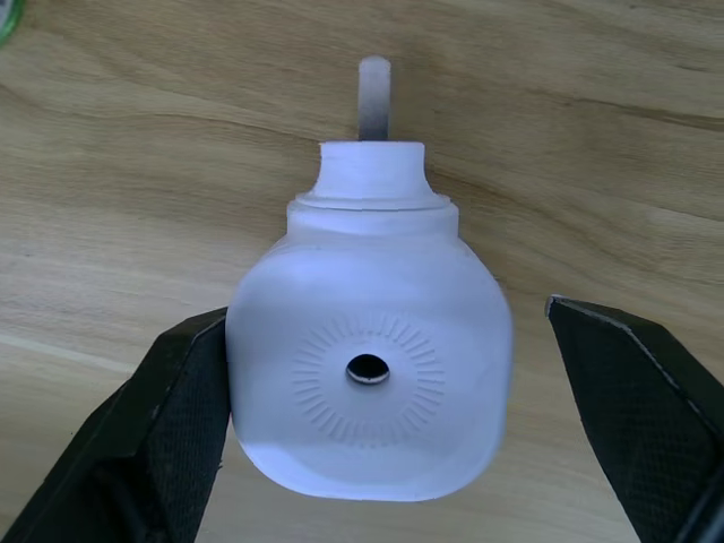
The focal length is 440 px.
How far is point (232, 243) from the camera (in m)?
0.120
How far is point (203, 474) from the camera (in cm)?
7.7
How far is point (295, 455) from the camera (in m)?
0.085
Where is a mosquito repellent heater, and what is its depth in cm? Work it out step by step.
Position in the image: (369, 372)
Edge pixels: (369, 58), (369, 499)
Span in the image = 499 - 58 = 441 px
Real span ≈ 8.9 cm
Depth = focal length · real span / span in the image = 440 · 8.9 / 441 = 8.9 cm
